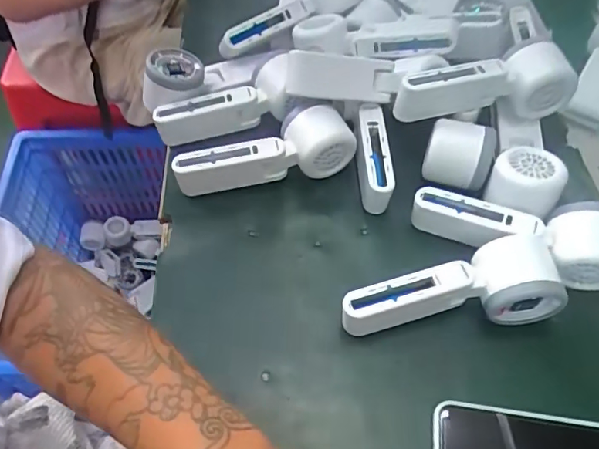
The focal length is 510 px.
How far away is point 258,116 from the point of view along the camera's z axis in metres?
0.51

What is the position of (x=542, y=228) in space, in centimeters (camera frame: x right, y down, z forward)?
(19.4, 0.3, 41.2)

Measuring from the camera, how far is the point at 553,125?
1.656ft

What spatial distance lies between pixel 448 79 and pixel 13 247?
37.3 cm

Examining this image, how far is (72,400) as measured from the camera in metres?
0.32

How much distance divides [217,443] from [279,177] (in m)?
0.26

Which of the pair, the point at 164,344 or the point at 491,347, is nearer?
the point at 164,344

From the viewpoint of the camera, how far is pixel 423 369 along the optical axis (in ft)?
1.26

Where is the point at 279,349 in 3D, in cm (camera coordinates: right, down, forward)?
(-1.6, 9.9, 39.8)

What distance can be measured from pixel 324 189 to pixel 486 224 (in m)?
0.15

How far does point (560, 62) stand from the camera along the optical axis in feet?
1.48

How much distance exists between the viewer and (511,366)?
38.3 centimetres

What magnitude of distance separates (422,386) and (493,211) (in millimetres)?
152

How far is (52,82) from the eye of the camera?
2.862ft

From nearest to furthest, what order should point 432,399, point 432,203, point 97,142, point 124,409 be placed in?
point 124,409 → point 432,399 → point 432,203 → point 97,142

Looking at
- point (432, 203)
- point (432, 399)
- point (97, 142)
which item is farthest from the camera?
point (97, 142)

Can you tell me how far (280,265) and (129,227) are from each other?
82.3 centimetres

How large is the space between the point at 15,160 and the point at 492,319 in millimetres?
919

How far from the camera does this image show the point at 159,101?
49.2 centimetres

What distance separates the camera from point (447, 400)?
37.1cm

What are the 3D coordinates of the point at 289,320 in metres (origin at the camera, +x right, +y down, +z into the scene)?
(-0.008, 0.077, 0.407)

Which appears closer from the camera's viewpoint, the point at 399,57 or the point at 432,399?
the point at 432,399

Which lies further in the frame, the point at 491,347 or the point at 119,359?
the point at 491,347
